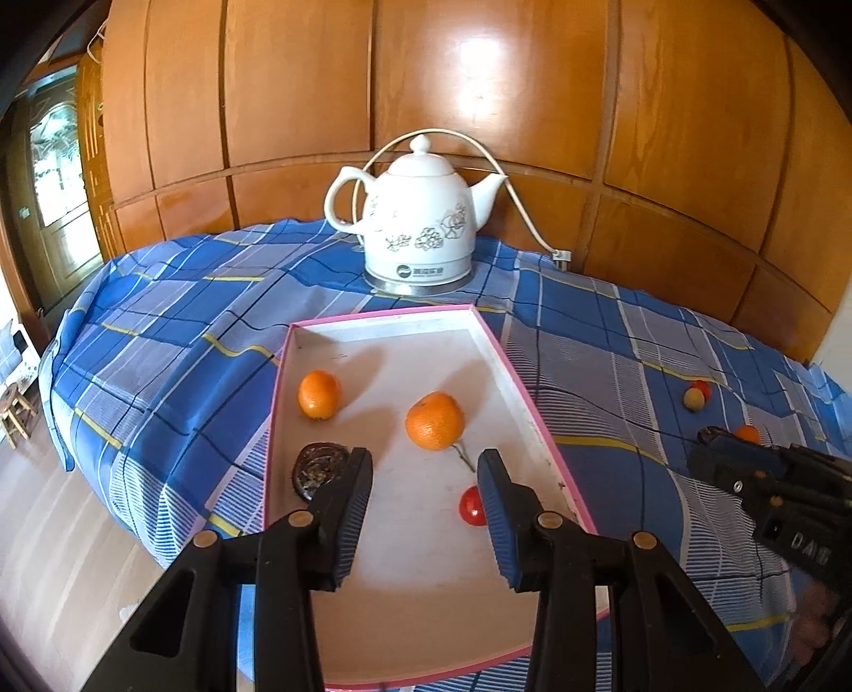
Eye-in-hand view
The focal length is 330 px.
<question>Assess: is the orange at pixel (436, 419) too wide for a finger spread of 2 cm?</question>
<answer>yes</answer>
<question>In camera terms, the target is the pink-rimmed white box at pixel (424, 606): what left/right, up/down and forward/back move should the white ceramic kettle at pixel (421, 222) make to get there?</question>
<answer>right: 0.3 cm / down: 30.1 cm / back: 19.3 cm</answer>
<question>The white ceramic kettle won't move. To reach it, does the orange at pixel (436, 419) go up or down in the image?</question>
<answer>up</answer>
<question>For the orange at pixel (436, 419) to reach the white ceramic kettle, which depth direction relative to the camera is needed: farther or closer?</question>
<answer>farther</answer>
